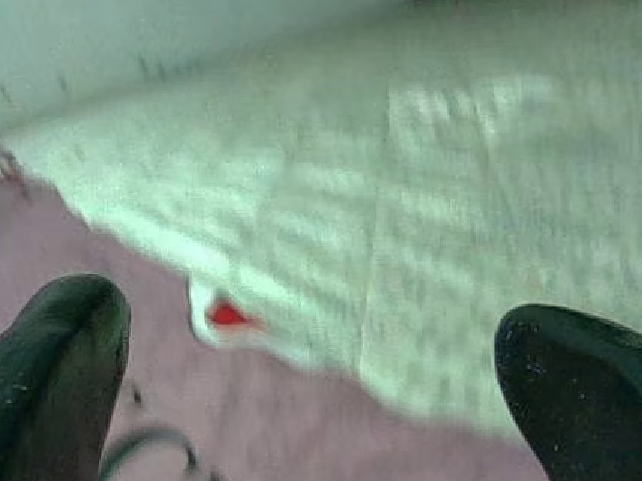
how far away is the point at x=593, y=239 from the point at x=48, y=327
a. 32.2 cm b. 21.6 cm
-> a
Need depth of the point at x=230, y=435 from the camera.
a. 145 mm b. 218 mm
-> b
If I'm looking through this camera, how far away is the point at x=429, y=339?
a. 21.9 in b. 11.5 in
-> b
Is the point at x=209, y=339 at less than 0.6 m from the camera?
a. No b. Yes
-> b
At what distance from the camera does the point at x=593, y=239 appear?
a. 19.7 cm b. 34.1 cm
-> b
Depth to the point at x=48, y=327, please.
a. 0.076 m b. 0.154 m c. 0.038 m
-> a
